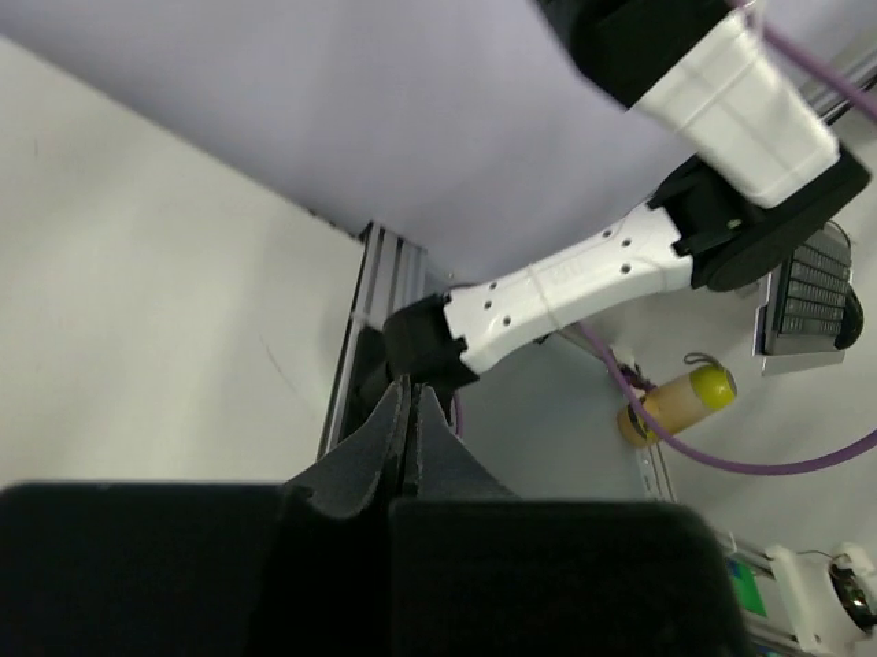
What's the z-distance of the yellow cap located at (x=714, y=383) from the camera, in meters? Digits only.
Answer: 0.738
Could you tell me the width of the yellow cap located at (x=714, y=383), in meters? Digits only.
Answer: 0.054
